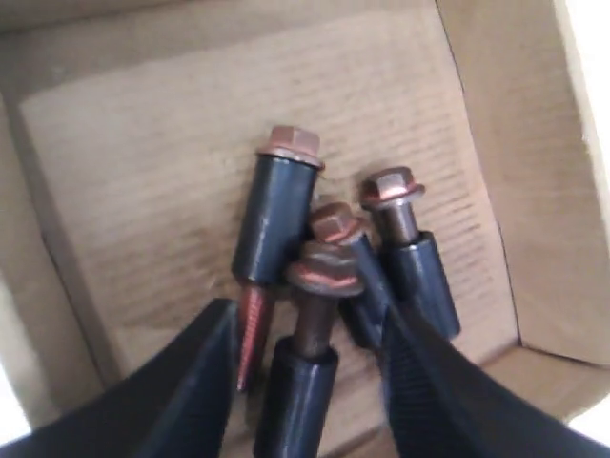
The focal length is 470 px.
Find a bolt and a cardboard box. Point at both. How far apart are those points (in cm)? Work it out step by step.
Bolt: pixel (388, 191), depth ~ 13.8 cm
Cardboard box: pixel (138, 110), depth ~ 12.4 cm
Difference across the image ~ 7.1 cm
Depth difference = 13.8 - 12.4 = 1.4 cm
Total distance = sqrt(difference across the image**2 + depth difference**2) = sqrt(7.1**2 + 1.4**2) = 7.2 cm
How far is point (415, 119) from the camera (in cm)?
15.6
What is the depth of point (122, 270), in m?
0.123
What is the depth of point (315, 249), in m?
0.124
